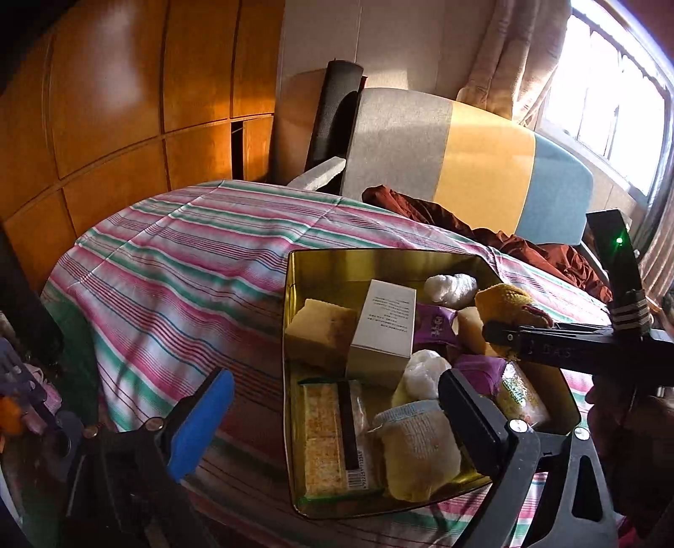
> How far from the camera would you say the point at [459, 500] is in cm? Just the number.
14.4
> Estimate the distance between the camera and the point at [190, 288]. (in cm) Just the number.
31.0
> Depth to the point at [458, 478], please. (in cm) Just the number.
16.0
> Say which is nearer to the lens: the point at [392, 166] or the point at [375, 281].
point at [375, 281]
